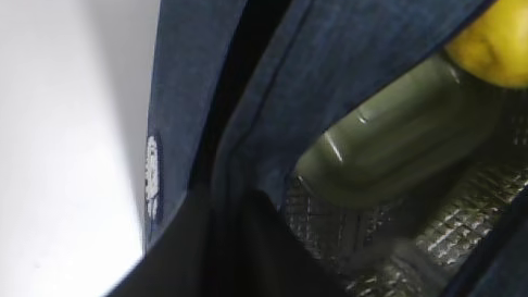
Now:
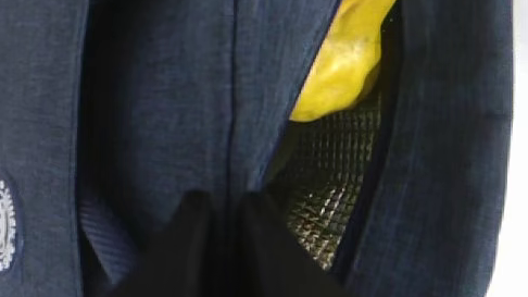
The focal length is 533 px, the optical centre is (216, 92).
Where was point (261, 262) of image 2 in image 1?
on the gripper
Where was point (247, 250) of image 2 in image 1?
on the gripper
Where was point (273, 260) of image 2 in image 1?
on the gripper
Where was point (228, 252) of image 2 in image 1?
on the gripper
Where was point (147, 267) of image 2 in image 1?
on the gripper
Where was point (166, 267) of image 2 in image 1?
on the gripper
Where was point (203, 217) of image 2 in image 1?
on the gripper
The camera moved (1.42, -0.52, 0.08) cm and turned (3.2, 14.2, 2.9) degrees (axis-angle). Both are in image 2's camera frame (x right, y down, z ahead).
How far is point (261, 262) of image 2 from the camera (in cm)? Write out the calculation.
Same point in image 1: it moves with the camera, so can't triangulate
Estimated depth ≈ 8.7 cm
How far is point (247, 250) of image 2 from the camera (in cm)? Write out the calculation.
Same point in image 1: it moves with the camera, so can't triangulate
Estimated depth ≈ 9.4 cm
